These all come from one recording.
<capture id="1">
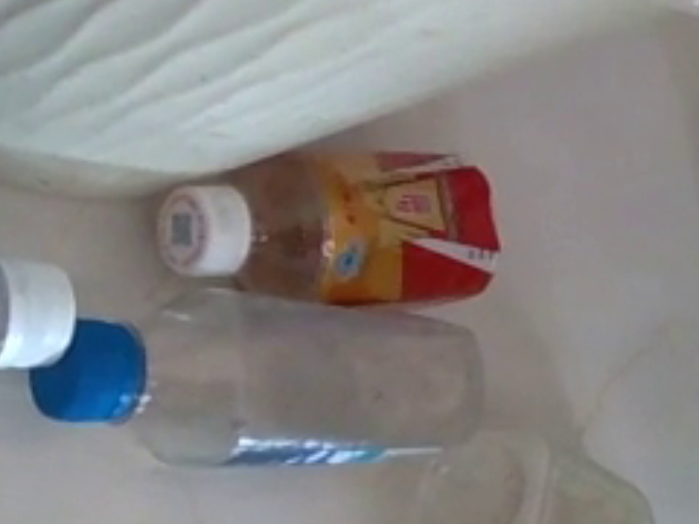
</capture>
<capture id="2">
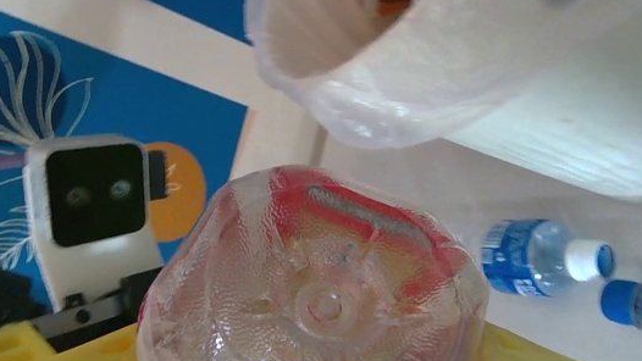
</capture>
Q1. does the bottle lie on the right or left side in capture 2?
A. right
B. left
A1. A.

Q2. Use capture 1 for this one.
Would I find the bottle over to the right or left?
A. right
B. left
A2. B.

